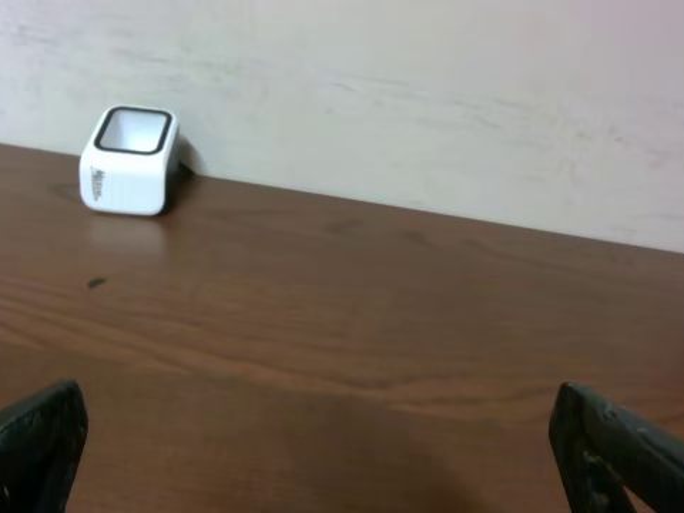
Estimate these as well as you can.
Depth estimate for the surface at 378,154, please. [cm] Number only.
56.9
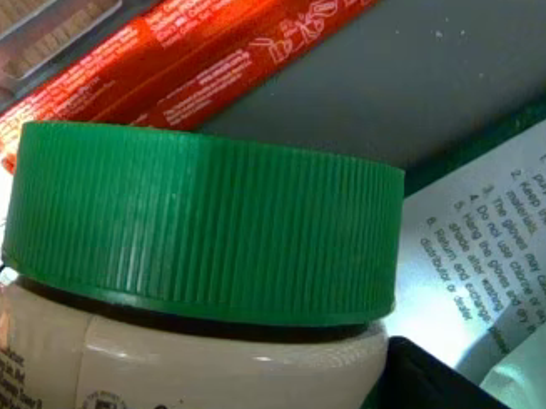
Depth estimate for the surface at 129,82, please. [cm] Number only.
11.4
